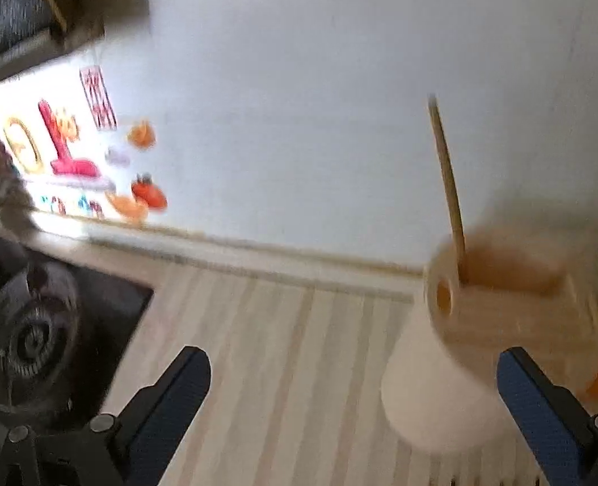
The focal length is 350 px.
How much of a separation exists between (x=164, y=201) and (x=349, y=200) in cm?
25.7

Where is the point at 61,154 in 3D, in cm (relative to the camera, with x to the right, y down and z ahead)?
(-37.8, -13.6, 44.0)

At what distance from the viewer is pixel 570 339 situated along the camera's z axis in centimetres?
17.2

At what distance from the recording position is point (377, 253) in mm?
413

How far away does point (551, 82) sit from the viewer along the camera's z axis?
20.1cm

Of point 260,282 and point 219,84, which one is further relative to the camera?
point 260,282

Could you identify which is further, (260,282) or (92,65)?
(260,282)

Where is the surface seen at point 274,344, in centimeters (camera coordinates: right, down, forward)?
(-3.2, 12.5, 41.8)

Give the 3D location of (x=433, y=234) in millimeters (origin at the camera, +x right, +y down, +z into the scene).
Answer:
(147, -10, 363)

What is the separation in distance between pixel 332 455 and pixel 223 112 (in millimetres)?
368

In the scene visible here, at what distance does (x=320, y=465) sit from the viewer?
1.026 feet

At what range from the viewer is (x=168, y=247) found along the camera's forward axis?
51.3cm

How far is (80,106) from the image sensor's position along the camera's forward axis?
361mm

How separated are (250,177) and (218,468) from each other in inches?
12.75

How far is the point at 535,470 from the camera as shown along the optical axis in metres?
0.26

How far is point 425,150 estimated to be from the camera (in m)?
0.29

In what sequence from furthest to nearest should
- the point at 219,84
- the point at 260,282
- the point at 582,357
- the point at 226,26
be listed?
the point at 260,282 → the point at 219,84 → the point at 226,26 → the point at 582,357

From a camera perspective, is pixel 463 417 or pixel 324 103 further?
pixel 324 103

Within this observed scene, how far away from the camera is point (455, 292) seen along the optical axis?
0.21 meters

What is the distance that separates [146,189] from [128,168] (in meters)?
0.04

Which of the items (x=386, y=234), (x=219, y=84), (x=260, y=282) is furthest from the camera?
(x=260, y=282)

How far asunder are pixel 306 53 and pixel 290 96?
0.147 ft

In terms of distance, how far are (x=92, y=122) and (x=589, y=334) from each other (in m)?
0.56
